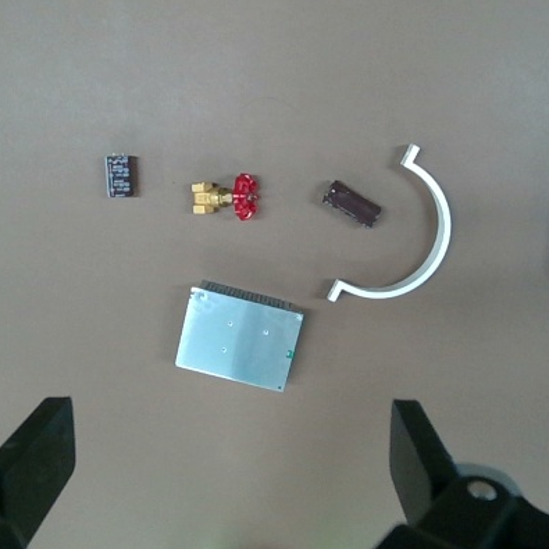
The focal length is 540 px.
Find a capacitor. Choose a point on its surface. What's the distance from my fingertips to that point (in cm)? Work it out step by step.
Where the fingertips would meet: at (231, 429), depth ≈ 16.4 cm
Capacitor: at (353, 203), depth ≈ 59.9 cm
Ahead = object depth − fingertip depth = 59.9 − 16.4 = 43.5 cm
Right of the fingertips ≈ 10.8 cm
Down from the fingertips ≈ -8.7 cm
Total distance = √(ahead² + right² + down²) = √(43.5² + 10.8² + (-8.7)²) = 45.7 cm
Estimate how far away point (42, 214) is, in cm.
64.4
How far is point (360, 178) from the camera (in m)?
0.62
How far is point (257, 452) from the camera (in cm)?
67.7
